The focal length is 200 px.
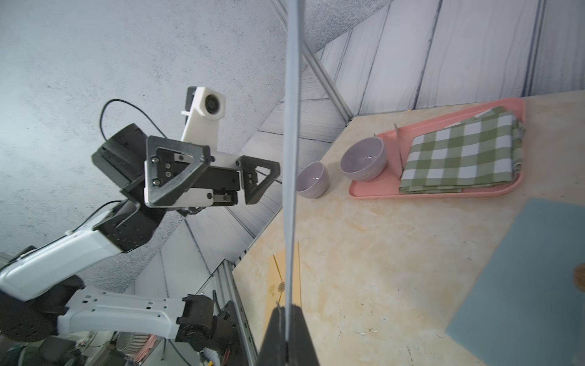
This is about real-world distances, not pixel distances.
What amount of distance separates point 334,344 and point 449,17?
24.58 inches

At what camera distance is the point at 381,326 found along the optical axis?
0.319 meters

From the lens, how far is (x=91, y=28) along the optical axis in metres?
0.492

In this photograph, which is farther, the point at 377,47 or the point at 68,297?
the point at 377,47

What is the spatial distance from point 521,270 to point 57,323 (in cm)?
70.1

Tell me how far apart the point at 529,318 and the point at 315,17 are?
77.3cm

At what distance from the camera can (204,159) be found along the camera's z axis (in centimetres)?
17.6

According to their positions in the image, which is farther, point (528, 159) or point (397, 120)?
point (397, 120)

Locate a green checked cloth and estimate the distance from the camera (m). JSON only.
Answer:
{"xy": [459, 152], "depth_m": 0.386}

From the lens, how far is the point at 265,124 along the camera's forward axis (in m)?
0.739

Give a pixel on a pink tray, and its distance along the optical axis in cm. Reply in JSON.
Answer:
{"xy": [478, 193], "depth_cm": 32.8}

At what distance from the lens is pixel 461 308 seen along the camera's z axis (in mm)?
272

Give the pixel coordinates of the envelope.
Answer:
(291, 157)

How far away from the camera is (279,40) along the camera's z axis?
0.691 m

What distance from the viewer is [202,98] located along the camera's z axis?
0.749 feet

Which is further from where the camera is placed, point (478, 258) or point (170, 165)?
point (478, 258)

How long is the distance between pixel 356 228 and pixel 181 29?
2.231ft

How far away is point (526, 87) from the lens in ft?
1.274

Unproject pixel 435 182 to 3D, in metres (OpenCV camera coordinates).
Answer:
(0.273, -0.020, 0.380)

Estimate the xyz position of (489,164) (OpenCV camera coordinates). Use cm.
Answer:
(33.0, -4.5, 33.6)
